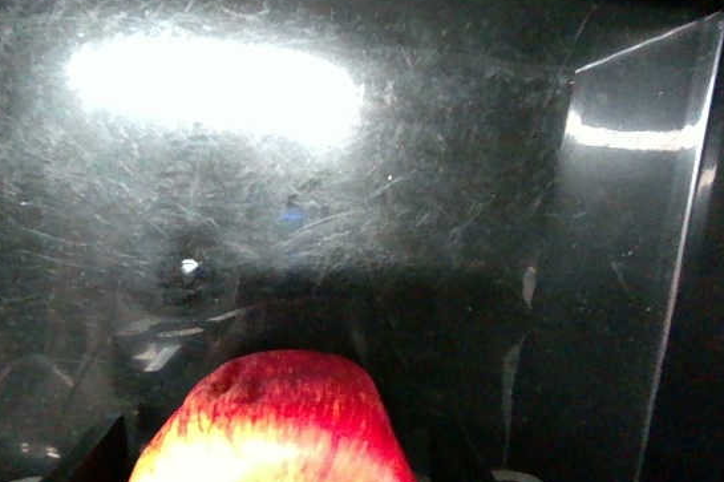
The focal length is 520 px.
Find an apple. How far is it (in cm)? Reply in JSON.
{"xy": [278, 450], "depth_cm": 10.0}
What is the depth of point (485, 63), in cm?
15.3
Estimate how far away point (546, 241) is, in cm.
15.7
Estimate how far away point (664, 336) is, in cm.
16.0
